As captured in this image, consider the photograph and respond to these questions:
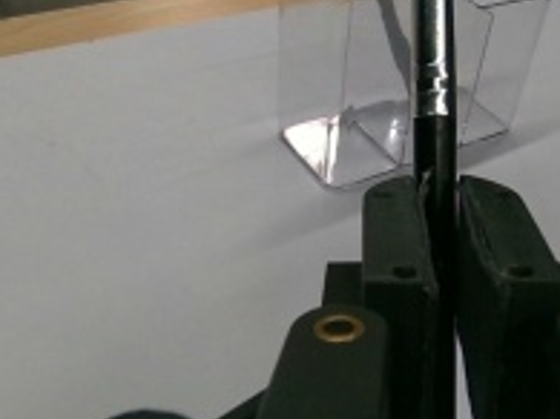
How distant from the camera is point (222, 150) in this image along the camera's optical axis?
33.1 centimetres

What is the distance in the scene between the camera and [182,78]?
38.1 cm

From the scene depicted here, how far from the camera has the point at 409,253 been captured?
0.078m

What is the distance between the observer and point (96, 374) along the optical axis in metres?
0.233

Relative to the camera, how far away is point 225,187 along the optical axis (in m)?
0.309

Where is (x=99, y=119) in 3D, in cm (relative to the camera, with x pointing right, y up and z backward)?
(-9.4, 4.8, -34.8)

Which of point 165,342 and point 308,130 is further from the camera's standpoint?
point 308,130

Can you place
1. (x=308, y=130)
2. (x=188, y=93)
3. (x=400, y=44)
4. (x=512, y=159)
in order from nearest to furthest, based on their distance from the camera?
(x=400, y=44) → (x=308, y=130) → (x=512, y=159) → (x=188, y=93)

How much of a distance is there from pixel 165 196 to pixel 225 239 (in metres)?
0.041

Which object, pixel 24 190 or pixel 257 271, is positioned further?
pixel 24 190

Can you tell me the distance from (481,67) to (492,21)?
0.025m

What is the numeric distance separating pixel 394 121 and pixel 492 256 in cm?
22.5

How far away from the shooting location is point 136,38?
0.414 m

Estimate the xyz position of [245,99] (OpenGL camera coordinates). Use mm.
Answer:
(-18, 64, -366)

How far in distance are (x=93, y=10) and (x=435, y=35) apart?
450 millimetres

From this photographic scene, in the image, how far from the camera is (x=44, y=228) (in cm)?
28.7

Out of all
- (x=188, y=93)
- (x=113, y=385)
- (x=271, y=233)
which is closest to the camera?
(x=113, y=385)

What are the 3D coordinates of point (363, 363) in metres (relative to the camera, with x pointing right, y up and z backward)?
(0.009, -0.016, -0.064)

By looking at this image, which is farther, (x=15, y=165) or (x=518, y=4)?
(x=15, y=165)

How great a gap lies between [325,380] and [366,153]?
246 millimetres

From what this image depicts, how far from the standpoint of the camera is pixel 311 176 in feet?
1.037

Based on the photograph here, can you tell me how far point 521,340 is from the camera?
7.2cm

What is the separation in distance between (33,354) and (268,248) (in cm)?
9.8
